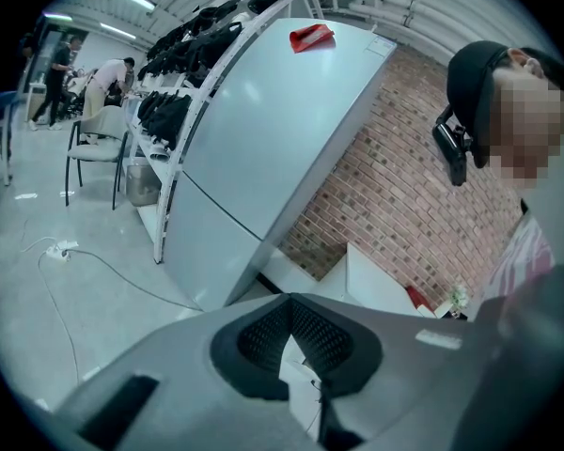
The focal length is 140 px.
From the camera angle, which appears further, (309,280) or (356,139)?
(309,280)

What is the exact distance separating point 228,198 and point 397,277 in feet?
3.791

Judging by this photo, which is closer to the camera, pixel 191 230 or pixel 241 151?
pixel 241 151

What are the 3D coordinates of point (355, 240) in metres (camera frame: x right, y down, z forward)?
(0.503, 0.100, 0.898)

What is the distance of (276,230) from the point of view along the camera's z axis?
1.802 feet

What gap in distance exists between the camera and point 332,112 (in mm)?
312

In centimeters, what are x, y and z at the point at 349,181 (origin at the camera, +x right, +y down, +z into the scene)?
(44.1, -29.0, 85.9)

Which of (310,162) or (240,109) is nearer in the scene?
(310,162)

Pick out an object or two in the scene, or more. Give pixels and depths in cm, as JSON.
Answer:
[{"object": "cabinet", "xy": [263, 138], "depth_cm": 39.1}, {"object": "brick wall", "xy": [404, 204], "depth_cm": 73.6}]

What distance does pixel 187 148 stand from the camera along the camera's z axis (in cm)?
54.7

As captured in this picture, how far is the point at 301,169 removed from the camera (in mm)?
374

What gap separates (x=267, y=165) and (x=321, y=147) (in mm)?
164

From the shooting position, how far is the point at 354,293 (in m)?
0.399

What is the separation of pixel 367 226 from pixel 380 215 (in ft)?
0.376

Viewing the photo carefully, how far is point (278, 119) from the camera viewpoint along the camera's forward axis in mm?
364

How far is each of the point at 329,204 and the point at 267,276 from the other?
0.782 meters

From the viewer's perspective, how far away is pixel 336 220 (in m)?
0.932

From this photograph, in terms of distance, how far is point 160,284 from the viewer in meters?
0.692
